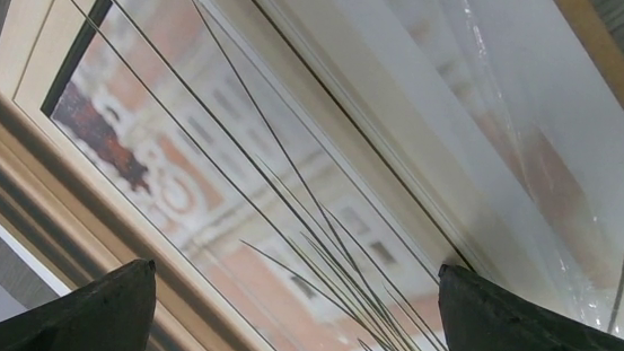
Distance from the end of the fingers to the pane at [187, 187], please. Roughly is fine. 63 mm
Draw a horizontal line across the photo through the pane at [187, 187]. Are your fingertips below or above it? below
